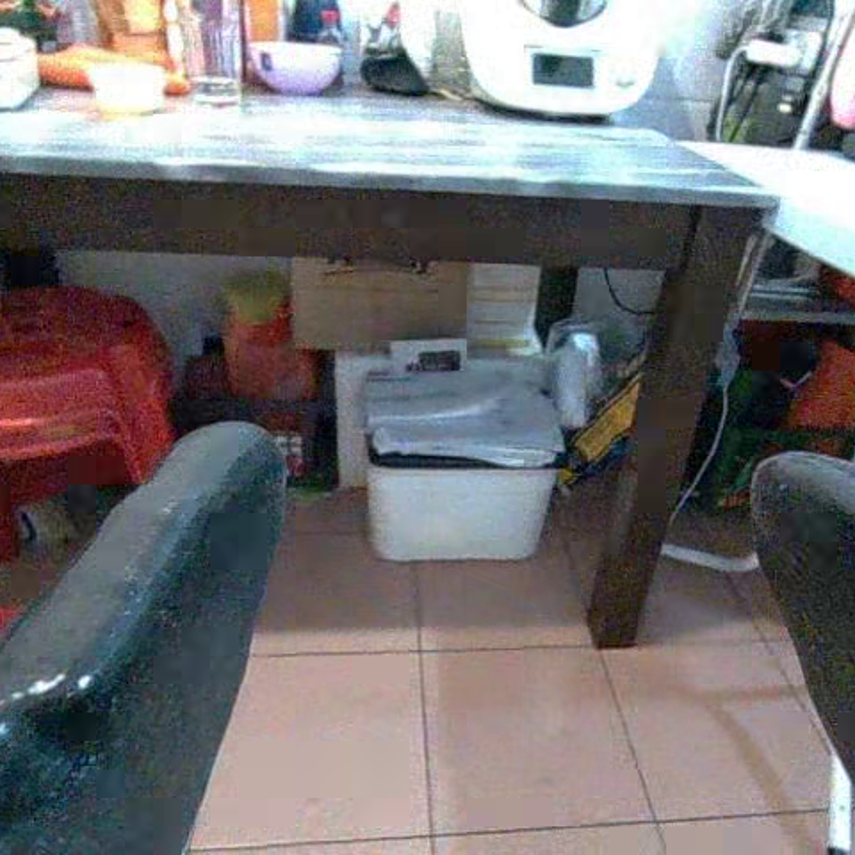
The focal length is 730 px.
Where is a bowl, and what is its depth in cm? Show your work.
Pixel: (291, 66)
Edges: (253, 67), (339, 67)
Apparent size = 339 - 253 = 86 px
Real size ~ 12.0 cm
Distance = focal length * real size / apparent size = 730 * 12.0 / 86 = 101.9 cm
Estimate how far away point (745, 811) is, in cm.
89.4
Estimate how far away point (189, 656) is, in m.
0.070
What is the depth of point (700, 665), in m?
1.079
